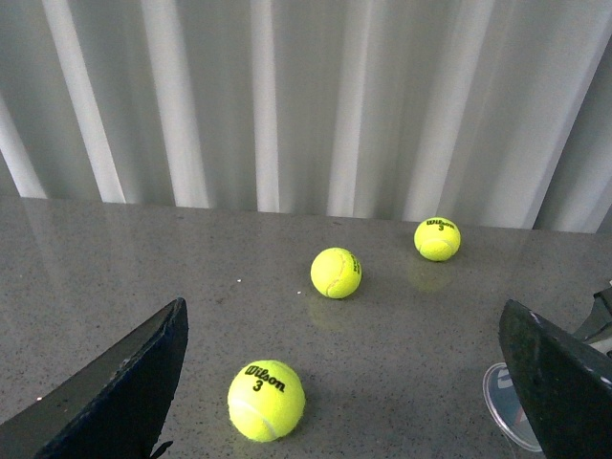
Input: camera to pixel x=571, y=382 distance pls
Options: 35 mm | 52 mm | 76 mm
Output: 76 mm
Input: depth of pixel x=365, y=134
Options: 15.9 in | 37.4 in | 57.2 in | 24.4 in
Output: 24.4 in
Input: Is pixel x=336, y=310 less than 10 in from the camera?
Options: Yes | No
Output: No
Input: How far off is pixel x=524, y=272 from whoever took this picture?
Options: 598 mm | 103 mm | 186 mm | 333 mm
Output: 598 mm
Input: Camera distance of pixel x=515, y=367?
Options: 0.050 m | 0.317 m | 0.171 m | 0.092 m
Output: 0.092 m
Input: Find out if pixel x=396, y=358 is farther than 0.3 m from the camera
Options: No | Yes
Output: Yes
